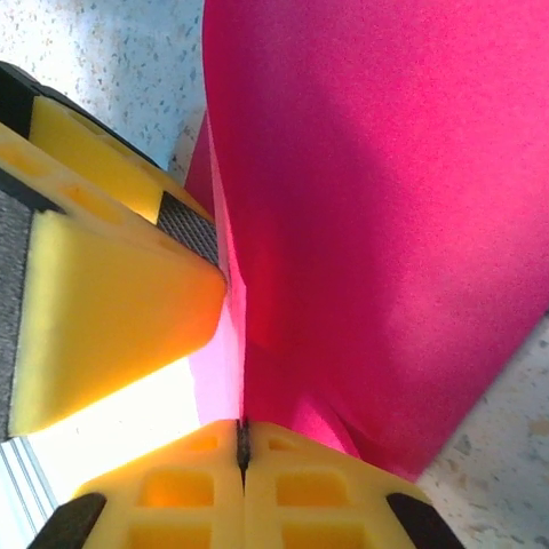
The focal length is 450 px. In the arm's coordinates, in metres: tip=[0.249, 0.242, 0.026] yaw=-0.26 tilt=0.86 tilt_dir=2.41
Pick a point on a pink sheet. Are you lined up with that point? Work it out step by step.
Pink sheet: pixel (408, 145)
Going straight down, the gripper lands at: (303, 417)
Gap right in the picture ~ 0.025 m
Gap up in the picture ~ 0.059 m
Picture right, in the arm's axes = (cos(yaw), sin(yaw)) = (cos(-0.26), sin(-0.26)) = (0.966, -0.257)
Picture up, in the arm's axes = (-sin(yaw), cos(yaw)) = (0.257, 0.966)
Move = gap right * picture right + gap up * picture up = 0.025 * (0.966, -0.257) + 0.059 * (0.257, 0.966) = (0.039, 0.051) m
Goal = tip + move = (0.249, 0.242) + (0.039, 0.051) = (0.288, 0.293) m
Length of the move = sqrt(0.039**2 + 0.051**2) = 0.064 m
Lined up (within 0.02 m)? 0.064 >= 0.02, so no
